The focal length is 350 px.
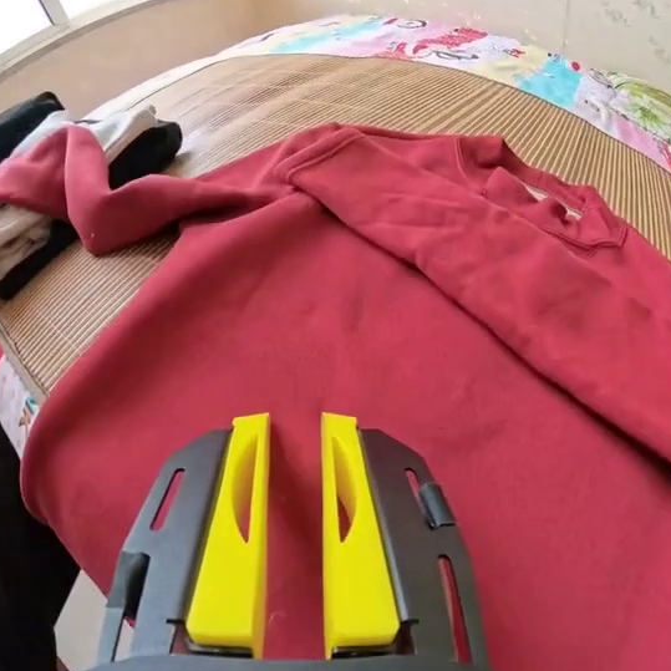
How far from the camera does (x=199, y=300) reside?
226 mm

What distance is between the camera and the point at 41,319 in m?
0.28

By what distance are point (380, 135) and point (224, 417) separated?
0.36 m

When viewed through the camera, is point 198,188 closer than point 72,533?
No

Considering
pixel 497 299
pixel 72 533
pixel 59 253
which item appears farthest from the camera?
pixel 59 253

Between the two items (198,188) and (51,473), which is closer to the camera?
(51,473)

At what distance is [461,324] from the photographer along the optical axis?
22.4 centimetres

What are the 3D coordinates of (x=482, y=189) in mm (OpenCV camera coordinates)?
(143, -146, 322)

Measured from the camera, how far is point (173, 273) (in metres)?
0.23

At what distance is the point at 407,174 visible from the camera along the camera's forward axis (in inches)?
12.32

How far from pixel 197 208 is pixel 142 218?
56 millimetres

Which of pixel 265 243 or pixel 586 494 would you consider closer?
pixel 586 494

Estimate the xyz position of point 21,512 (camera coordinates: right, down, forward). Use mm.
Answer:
(-306, 152, 216)

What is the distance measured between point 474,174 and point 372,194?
5.16 inches

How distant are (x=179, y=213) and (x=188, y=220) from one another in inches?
0.50

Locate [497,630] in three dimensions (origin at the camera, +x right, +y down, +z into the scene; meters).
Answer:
(0.086, 0.133, 0.118)

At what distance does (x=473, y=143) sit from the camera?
1.165ft

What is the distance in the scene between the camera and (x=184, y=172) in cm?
42.9

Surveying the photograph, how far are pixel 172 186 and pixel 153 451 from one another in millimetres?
233

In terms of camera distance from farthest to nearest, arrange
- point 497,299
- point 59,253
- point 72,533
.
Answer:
point 59,253
point 497,299
point 72,533

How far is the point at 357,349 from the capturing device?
213 mm

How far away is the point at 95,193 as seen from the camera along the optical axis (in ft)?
0.93

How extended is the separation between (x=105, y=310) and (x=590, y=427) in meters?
0.39
